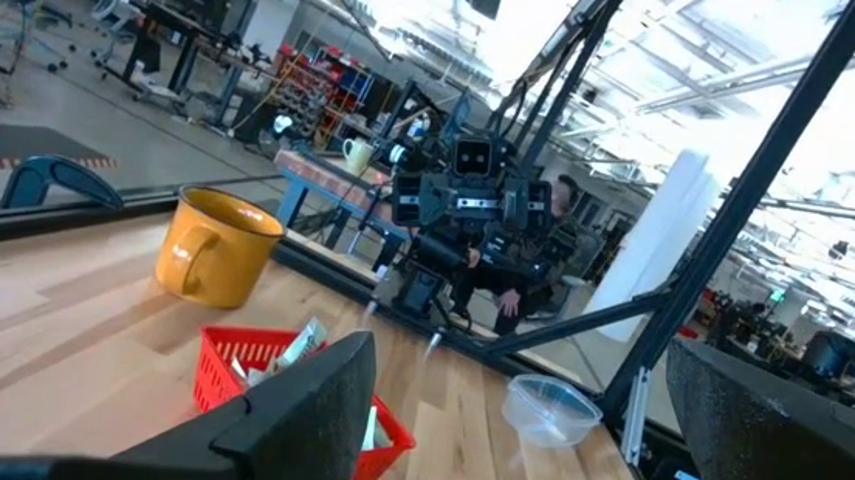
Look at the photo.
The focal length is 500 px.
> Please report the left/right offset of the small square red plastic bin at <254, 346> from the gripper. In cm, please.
left: 19.9
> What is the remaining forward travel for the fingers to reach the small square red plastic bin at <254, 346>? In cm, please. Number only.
26.8
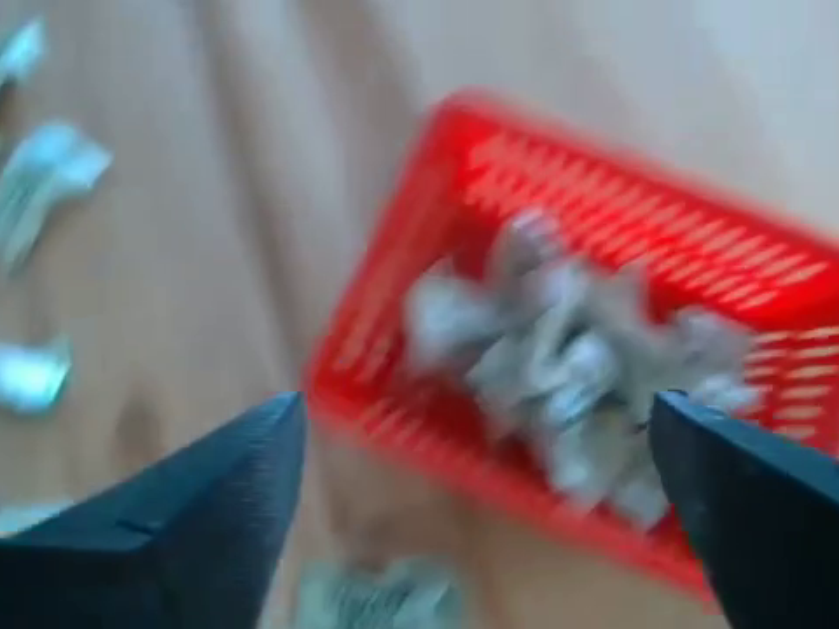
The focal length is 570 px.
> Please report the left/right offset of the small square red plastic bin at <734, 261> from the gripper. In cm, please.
right: 9.3
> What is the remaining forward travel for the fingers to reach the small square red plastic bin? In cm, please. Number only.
9.3
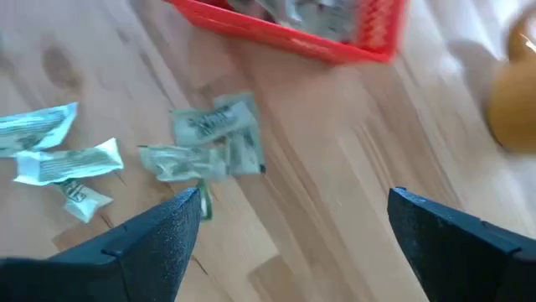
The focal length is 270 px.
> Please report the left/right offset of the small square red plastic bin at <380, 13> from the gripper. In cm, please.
right: 6.5
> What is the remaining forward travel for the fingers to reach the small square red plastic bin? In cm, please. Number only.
11.8
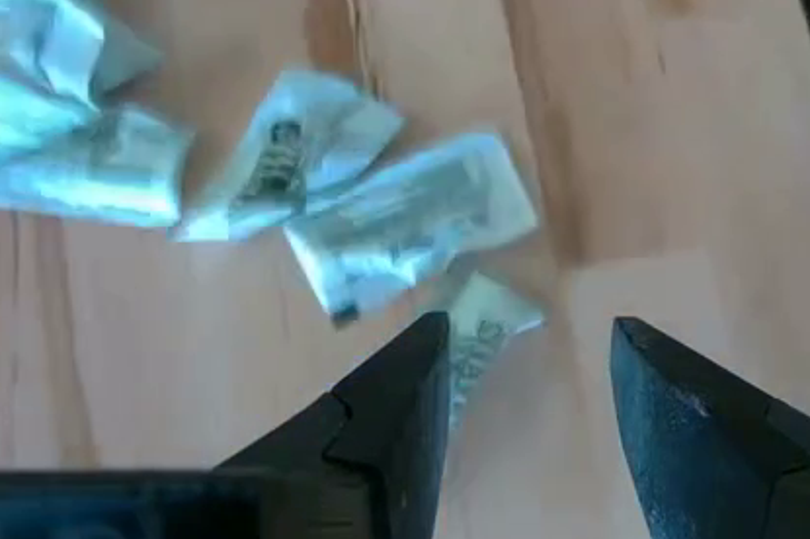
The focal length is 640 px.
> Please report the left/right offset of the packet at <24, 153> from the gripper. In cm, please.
left: 12.8
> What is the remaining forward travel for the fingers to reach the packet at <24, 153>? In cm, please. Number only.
6.1
